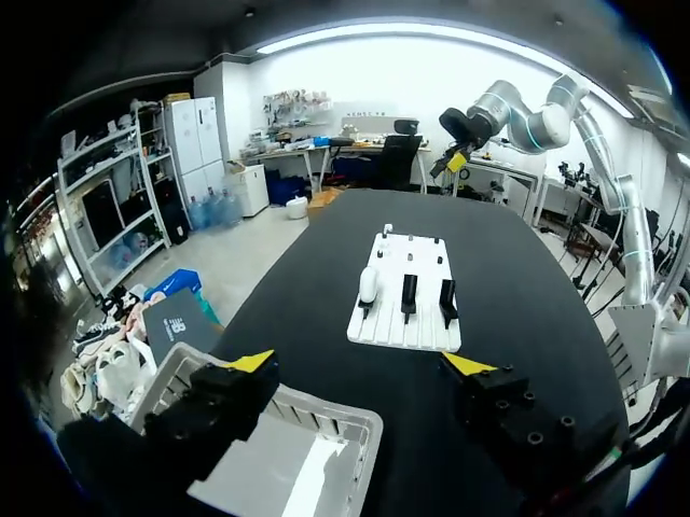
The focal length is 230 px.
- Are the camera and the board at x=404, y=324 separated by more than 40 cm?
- no
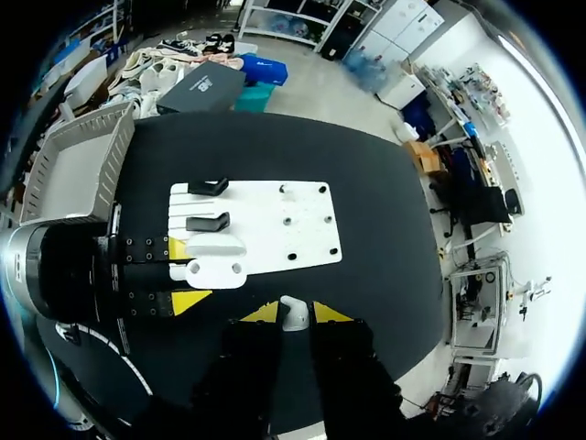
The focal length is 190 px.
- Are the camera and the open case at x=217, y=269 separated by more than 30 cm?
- no
